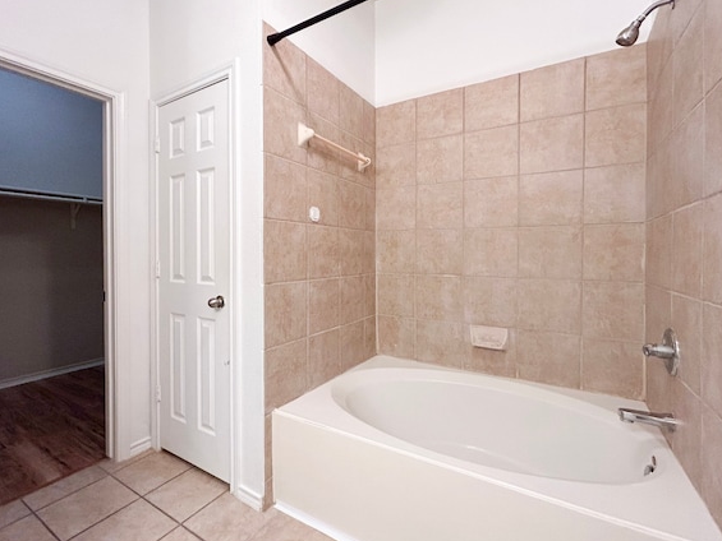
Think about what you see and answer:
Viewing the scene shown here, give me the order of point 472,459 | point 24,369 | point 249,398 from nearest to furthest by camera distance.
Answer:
point 249,398 → point 472,459 → point 24,369

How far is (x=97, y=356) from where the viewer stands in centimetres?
314

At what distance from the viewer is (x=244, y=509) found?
1413mm

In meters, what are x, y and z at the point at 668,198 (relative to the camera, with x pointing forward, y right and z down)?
(1.21, 1.08, -0.25)

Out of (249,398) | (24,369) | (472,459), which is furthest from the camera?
(24,369)

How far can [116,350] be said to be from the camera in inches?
65.6

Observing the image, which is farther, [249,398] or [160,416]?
[160,416]

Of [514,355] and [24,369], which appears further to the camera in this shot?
[24,369]

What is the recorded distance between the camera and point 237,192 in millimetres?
1426

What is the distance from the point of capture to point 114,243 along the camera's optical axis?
1.66m

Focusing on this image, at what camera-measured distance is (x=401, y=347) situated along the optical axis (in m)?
2.14

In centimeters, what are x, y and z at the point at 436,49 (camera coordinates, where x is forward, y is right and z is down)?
(196, 44, -130)

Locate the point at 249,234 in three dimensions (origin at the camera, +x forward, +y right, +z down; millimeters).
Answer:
(1409, -489, -157)

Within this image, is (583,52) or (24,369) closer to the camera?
(583,52)

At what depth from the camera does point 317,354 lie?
66.1 inches

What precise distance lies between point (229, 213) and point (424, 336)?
1327 mm

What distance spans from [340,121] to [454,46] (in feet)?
2.60

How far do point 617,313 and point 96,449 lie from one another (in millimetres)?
2812

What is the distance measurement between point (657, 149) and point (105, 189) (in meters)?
2.53

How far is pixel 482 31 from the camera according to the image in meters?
1.85

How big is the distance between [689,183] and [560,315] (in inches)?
32.7

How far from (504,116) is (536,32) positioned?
16.5 inches

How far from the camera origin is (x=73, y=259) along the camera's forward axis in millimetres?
2948
